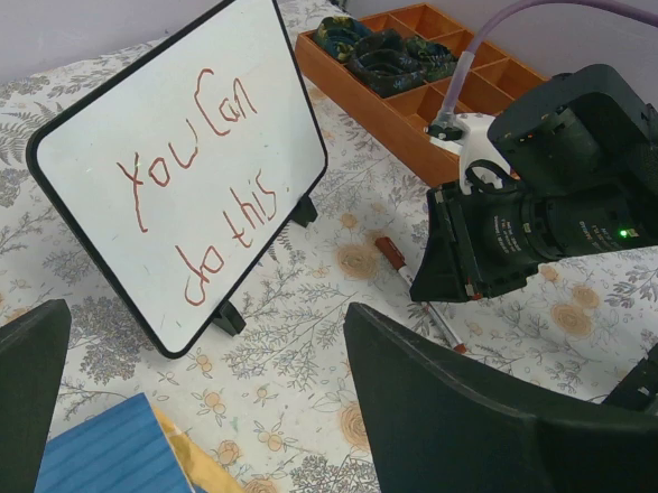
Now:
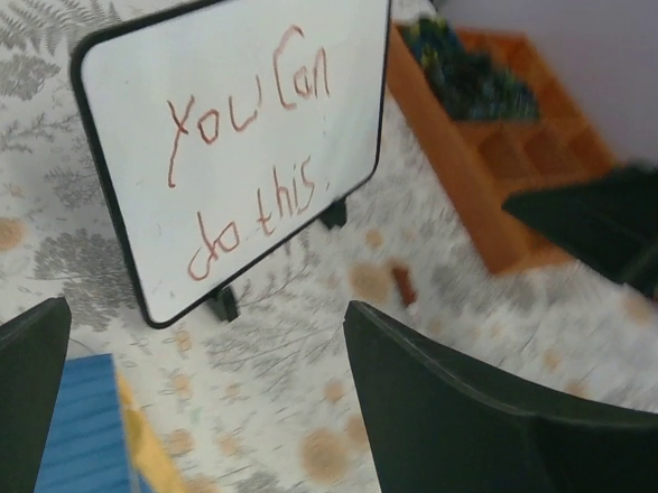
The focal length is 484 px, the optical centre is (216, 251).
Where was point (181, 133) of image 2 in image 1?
[137, 185]
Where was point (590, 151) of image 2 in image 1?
[520, 81]
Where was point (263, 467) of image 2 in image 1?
[310, 452]
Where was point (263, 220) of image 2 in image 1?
[239, 236]
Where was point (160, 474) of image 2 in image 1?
[218, 483]
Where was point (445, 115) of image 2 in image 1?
[374, 96]
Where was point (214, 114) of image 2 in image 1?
[160, 161]
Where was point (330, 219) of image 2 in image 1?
[301, 217]
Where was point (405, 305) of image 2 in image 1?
[395, 270]
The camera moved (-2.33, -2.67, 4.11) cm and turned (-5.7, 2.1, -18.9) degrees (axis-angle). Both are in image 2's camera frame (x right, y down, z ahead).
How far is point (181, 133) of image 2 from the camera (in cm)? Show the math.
Match in image 1: (137, 185)
Lens distortion: small
Corrected for the turn = (137, 185) rotated by (5.7, -2.1, 18.9) degrees = (152, 110)
Disparity in x = 152 − 181 = -29 px
Pixels from centre = 152 − 216 = -64 px
Depth = (focal length × move right − pixels from centre × move ahead) ÷ disparity = (484 × (-2.33) − (-64) × 4.11) ÷ (-29) = (-1127.72 − (-263.04)) ÷ (-29) = -864.68 ÷ (-29) = 29.8 cm
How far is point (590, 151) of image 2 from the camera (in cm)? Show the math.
Match in image 1: (520, 81)
Lens distortion: small
Corrected for the turn = (520, 81) rotated by (5.7, -2.1, 18.9) degrees = (551, 138)
Disparity in x = 551 − 590 = -39 px
Pixels from centre = 551 − 216 = 335 px
Depth = (focal length × move right − pixels from centre × move ahead) ÷ disparity = (484 × (-2.33) − 335 × 4.11) ÷ (-39) = (-1127.72 − 1376.85) ÷ (-39) = -2504.57 ÷ (-39) = 64.2 cm
